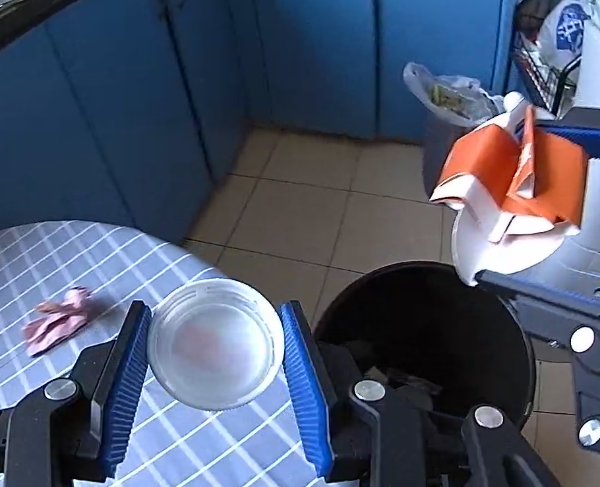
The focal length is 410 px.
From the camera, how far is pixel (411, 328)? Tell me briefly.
49.0cm or so.
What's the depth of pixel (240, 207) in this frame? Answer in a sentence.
I'd say 123.4cm.
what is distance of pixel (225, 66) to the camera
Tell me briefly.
115.9cm or so.
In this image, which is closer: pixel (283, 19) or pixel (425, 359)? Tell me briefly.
Pixel (425, 359), it seems.
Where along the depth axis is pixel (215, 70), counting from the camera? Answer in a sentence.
The depth is 110.1cm.
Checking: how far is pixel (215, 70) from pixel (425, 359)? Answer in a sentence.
They're about 97.3cm apart.
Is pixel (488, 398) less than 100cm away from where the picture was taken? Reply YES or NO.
YES
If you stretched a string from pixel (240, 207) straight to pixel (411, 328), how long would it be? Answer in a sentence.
I get 83.8cm.
